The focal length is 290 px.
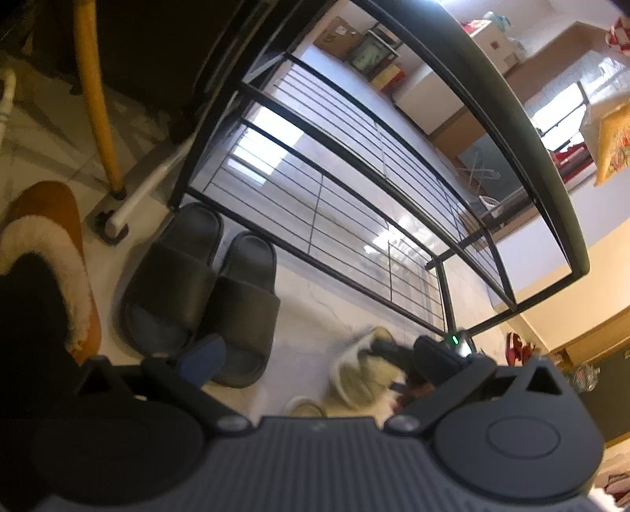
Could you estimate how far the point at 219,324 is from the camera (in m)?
0.368

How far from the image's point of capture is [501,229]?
143.9 centimetres

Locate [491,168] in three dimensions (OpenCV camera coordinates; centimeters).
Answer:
(179.5, -102.7, 249.7)

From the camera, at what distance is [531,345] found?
1.471 meters

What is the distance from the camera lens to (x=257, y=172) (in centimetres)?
64.9

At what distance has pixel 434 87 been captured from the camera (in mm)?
2141

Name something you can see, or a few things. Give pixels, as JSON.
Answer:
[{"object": "brown fur-lined slipper", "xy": [51, 256]}]

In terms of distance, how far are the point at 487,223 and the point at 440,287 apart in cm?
26.1

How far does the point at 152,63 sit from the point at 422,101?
2567 mm

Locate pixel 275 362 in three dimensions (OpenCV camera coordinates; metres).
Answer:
(-0.066, 0.150, 0.450)

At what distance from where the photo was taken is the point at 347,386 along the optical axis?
18.34 inches

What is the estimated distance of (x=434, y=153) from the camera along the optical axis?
92.80 inches

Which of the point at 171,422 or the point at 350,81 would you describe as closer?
the point at 171,422

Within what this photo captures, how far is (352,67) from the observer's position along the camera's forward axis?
2.387 m

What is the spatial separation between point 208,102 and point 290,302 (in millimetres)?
424

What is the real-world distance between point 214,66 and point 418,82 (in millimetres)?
2456

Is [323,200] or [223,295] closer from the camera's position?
[223,295]

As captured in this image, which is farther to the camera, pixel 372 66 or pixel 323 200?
pixel 372 66
